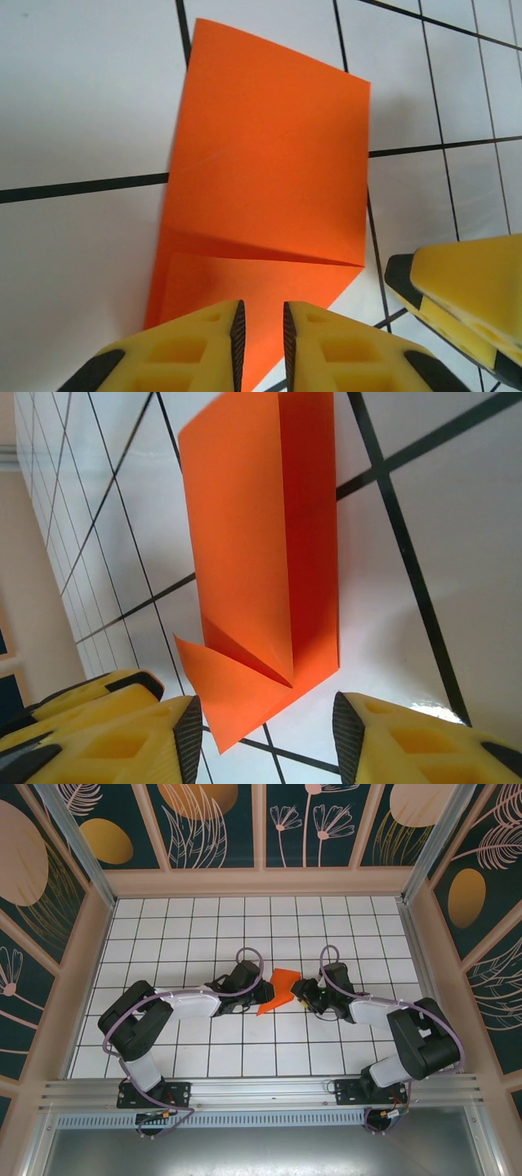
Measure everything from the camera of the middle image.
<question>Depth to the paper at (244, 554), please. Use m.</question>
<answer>The paper at (244, 554) appears at a camera distance of 0.125 m.</answer>
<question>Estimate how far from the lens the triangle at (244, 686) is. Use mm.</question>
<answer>The triangle at (244, 686) lies at roughly 138 mm from the camera.</answer>
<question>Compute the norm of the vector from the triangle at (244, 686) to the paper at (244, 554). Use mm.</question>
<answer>The vector from the triangle at (244, 686) to the paper at (244, 554) has a length of 56 mm.</answer>
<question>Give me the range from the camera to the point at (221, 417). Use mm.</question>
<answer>From the lens, the point at (221, 417) is about 123 mm away.</answer>
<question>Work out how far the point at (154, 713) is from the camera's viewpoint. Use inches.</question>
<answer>Measured from the camera, the point at (154, 713) is 3.1 in away.</answer>
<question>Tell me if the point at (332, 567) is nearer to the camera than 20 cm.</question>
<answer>yes</answer>
